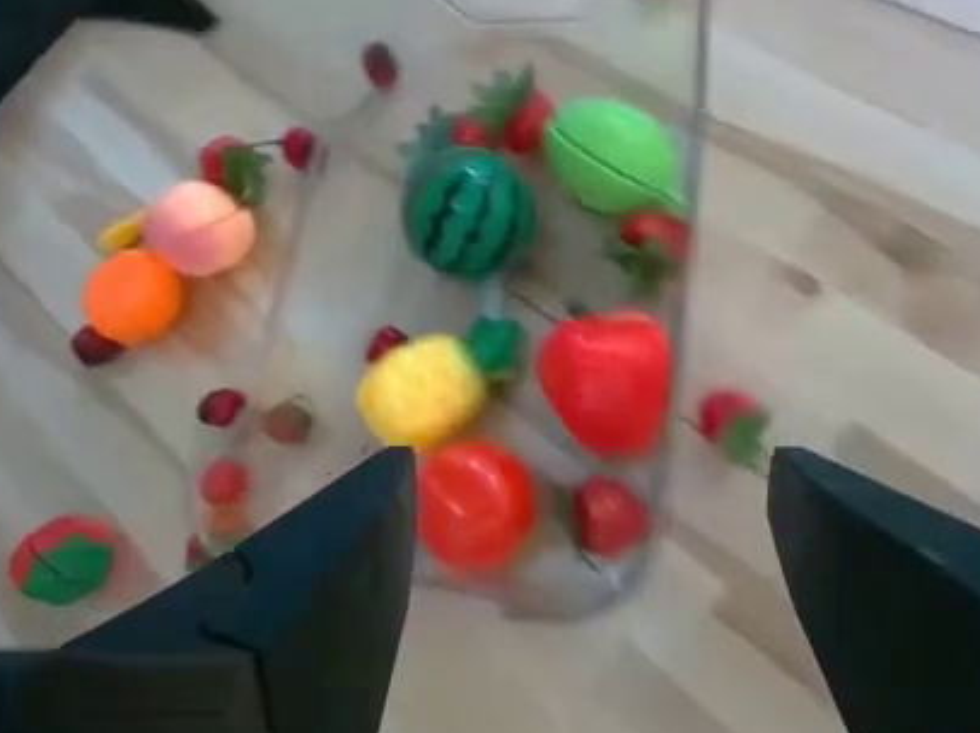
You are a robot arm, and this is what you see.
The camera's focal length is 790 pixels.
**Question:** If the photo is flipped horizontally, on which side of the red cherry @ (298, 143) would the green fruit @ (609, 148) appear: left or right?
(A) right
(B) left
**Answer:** B

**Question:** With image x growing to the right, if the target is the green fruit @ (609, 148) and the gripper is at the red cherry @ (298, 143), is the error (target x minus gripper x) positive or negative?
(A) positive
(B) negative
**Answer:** A

